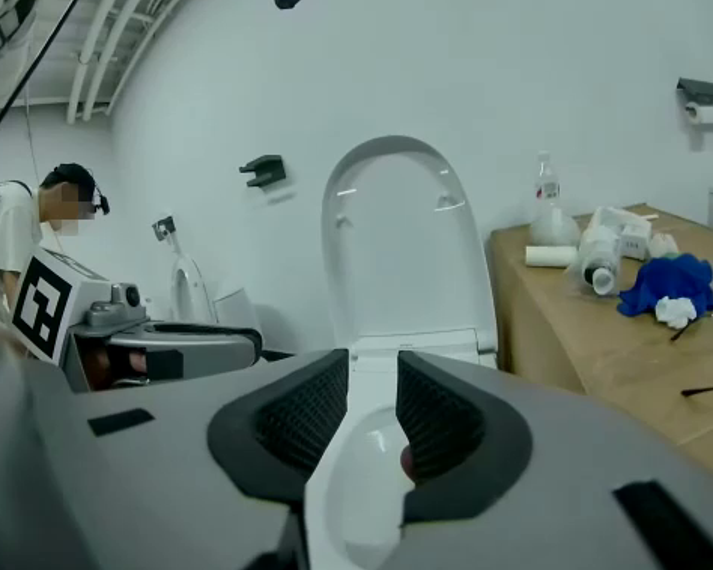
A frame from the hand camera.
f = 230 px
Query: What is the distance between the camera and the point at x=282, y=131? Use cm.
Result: 76.1 cm
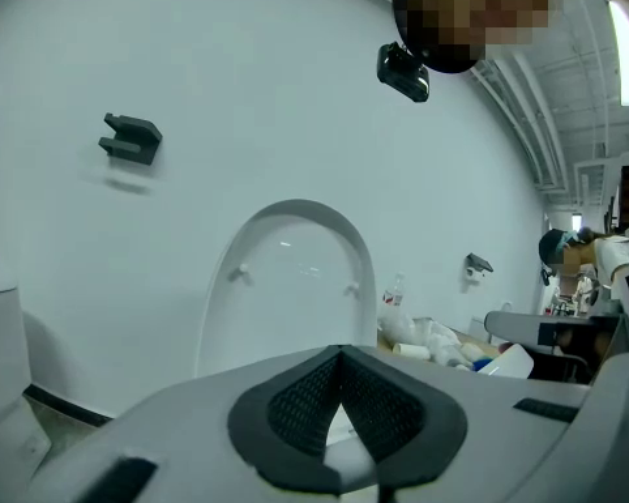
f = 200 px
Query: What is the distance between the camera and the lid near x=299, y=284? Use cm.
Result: 40.9 cm
